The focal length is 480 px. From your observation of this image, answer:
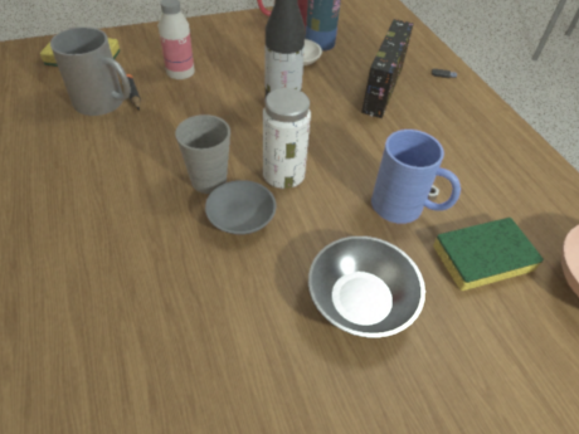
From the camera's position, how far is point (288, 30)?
0.677m

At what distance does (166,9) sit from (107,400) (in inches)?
22.73

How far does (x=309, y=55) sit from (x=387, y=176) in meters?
0.398

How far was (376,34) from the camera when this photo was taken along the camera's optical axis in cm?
97.1

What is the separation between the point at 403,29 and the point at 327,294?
1.655 ft

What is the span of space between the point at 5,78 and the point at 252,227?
0.535m

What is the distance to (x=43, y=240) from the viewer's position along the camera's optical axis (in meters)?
0.611

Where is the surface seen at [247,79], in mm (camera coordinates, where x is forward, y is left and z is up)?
(850, 75, 245)

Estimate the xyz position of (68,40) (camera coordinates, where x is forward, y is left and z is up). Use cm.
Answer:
(73.8, 34.0, 27.1)

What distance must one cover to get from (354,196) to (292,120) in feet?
0.518

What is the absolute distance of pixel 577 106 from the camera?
2127mm

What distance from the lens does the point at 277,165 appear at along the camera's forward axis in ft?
2.119

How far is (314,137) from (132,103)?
0.998 ft

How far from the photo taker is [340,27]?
0.983 metres

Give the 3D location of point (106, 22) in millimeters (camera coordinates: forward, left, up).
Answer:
(2399, 917, 978)

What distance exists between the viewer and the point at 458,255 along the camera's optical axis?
23.32 inches

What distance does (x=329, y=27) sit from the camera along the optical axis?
88.4cm

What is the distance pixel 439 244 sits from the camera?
0.612m
